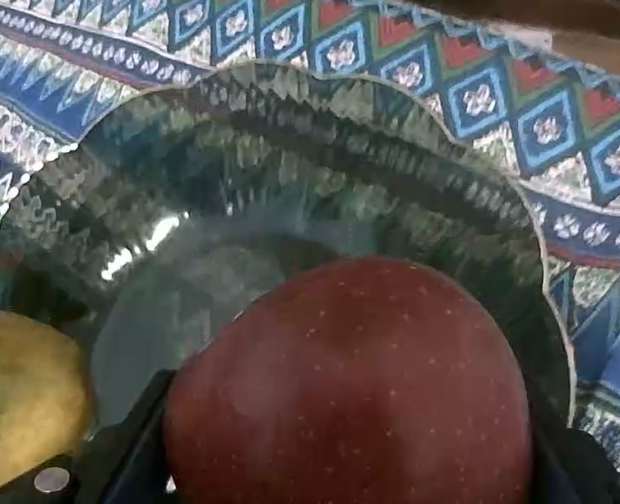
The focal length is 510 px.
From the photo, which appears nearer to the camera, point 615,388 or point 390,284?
point 390,284

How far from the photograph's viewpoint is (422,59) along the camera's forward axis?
0.23 meters

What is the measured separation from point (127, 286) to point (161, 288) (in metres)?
0.02

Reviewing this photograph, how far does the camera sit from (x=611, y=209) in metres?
0.18

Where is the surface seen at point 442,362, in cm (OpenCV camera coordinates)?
(2.2, 1.8, 8.0)

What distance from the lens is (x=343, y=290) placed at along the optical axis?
0.09m

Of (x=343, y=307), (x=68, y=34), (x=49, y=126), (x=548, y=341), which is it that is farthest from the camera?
(x=68, y=34)

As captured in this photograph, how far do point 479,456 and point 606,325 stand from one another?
0.10 m

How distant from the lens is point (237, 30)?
27.0cm

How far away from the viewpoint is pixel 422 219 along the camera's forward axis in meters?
0.19

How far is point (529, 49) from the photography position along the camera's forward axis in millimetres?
217

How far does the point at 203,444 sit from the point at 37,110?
0.975 feet

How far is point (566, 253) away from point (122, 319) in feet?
0.65

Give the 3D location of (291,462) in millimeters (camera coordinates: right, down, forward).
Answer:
(-3, 33, 76)

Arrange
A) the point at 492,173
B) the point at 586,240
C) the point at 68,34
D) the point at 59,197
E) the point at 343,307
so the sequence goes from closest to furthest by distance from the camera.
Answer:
1. the point at 343,307
2. the point at 492,173
3. the point at 586,240
4. the point at 59,197
5. the point at 68,34

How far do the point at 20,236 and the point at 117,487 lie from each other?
0.19 meters

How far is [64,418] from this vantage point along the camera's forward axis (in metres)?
0.14

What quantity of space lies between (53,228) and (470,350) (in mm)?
229

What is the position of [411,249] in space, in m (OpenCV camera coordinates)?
(0.039, -0.001, 0.194)

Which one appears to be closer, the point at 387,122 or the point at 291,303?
the point at 291,303

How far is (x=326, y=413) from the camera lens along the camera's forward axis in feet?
0.25

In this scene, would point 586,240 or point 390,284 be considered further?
point 586,240

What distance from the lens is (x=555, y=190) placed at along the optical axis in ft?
0.65
